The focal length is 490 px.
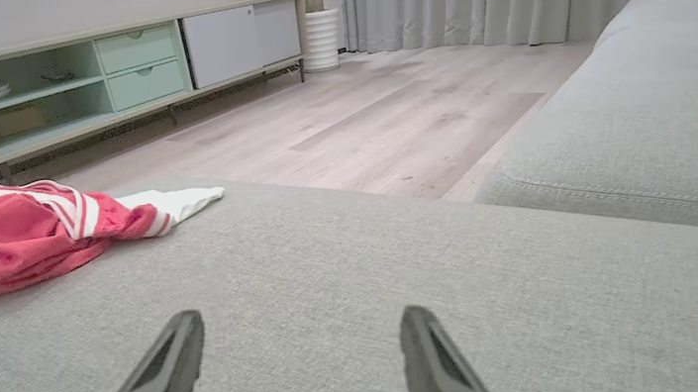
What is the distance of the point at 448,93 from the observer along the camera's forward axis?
2.488m

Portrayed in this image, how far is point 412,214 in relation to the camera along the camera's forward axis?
0.411m

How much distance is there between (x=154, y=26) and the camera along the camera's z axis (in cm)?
222.6

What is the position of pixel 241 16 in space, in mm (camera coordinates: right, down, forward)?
(-560, -910, 2648)

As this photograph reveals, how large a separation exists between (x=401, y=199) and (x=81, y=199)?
0.942ft

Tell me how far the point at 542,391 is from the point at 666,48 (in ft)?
3.177

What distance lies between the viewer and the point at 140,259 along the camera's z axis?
37.2 cm

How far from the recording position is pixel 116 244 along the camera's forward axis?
0.406m

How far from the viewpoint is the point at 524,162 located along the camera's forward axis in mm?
606

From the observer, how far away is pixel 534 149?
62.2 centimetres

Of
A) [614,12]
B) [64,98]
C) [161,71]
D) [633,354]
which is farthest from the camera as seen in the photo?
[614,12]

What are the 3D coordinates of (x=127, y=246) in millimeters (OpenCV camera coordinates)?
(-189, 42, 398)

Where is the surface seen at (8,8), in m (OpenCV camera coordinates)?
(-1.394, -0.775, 1.994)

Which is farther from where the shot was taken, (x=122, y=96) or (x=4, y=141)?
(x=122, y=96)

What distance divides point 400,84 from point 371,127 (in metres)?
0.794

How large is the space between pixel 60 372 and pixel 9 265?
12.0cm

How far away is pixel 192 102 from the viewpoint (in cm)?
291.8

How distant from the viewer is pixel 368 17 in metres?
4.007

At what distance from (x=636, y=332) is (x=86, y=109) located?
90.95 inches

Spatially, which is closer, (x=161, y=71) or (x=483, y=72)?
(x=161, y=71)

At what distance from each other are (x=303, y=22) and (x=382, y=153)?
5.512 ft

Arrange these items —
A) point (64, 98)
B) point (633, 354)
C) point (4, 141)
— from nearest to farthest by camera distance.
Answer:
point (633, 354) < point (4, 141) < point (64, 98)
